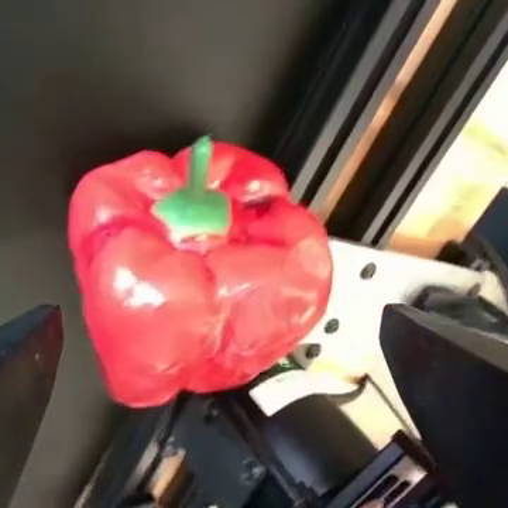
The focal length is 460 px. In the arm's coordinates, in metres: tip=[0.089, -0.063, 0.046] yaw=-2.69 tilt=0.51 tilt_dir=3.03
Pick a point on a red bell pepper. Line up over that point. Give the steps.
Red bell pepper: pixel (198, 287)
Spot straight below the gripper: (150, 218)
Error right in the picture: about -0.008 m, after correcting for the viewing angle (in raw pixels, the point is right of the landing spot)
Error up in the picture: about 0.013 m, after correcting for the viewing angle (in raw pixels, the point is below the landing spot)
Picture right, in the arm's axes = (cos(yaw), sin(yaw)) = (cos(-2.69), sin(-2.69)) = (-0.900, -0.436)
Picture up, in the arm's axes = (-sin(yaw), cos(yaw)) = (0.436, -0.900)
Move = error right * picture right + error up * picture up = -0.008 * (-0.900, -0.436) + 0.013 * (0.436, -0.900) = (0.013, -0.008) m
Target = tip + move = (0.089, -0.063) + (0.013, -0.008) = (0.102, -0.071) m
Distance to move = sqrt(0.013^2 + (-0.008)^2) = 0.015 m
Already lined up (within 0.02 m)? 0.015 < 0.02, so yes
